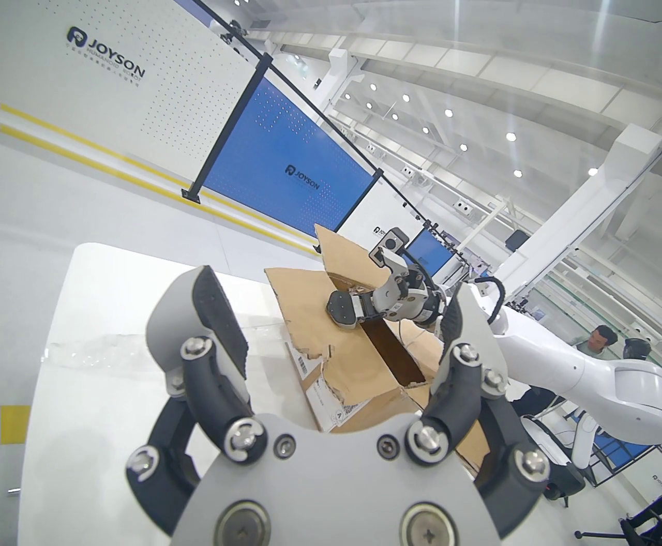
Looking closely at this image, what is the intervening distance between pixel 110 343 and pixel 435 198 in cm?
987.6

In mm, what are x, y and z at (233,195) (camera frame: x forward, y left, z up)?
(2166, 923, 689)

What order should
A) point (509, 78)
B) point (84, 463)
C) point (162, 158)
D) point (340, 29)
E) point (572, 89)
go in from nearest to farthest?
point (84, 463) → point (162, 158) → point (572, 89) → point (509, 78) → point (340, 29)

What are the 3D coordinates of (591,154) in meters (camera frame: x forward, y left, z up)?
(6.004, -6.787, 3.182)

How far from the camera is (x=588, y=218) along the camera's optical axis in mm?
5618

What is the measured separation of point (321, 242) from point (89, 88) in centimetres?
194.8

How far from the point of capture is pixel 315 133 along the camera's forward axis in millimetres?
2107

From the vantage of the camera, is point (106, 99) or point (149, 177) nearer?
point (106, 99)

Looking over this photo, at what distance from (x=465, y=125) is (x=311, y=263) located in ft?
29.76

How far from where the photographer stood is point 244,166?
2.05m

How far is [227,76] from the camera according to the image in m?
1.60

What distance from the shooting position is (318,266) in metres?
2.71

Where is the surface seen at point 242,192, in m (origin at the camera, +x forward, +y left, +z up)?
(2.177, 0.848, 0.724)

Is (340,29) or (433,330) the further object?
(340,29)

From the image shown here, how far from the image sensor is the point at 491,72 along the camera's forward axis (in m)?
6.84

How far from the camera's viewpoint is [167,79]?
1472 mm

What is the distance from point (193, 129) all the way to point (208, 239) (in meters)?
0.82

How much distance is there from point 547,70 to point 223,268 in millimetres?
9320

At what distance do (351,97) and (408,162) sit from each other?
4.09 m

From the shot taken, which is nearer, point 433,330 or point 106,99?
point 433,330

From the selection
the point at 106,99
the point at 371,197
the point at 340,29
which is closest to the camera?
the point at 106,99

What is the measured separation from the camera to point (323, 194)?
2.56 meters

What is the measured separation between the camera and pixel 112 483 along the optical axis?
0.20 metres
